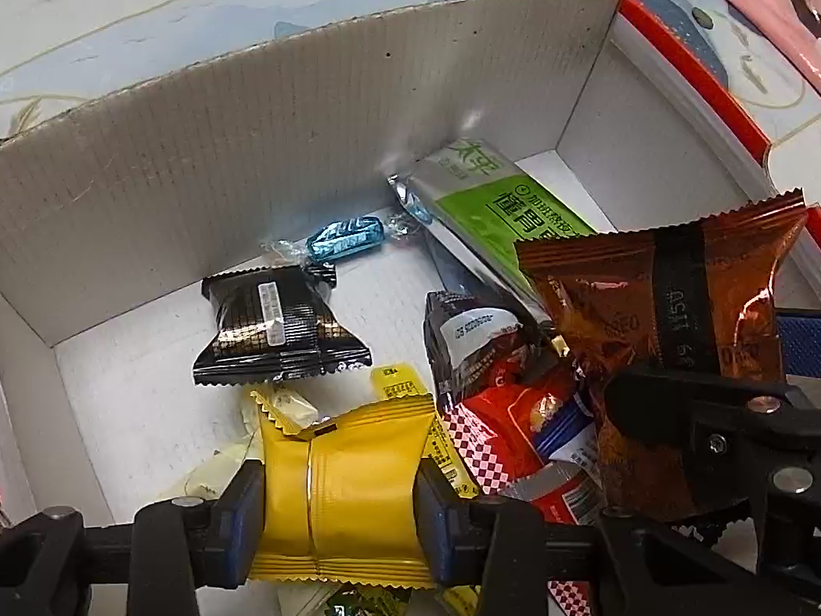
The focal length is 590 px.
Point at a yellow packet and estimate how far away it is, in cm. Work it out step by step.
Location: (342, 474)
Opposite edges: (341, 581), (343, 415)
Apparent size = √((343 − 341)² + (581 − 415)²) = 166 px
Actual size ≈ 4.4 cm
Depth = focal length × actual size / apparent size = 590 × 4.4 / 166 = 15.6 cm
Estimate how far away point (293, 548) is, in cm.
14.3
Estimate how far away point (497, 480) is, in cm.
18.2
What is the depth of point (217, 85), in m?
0.168
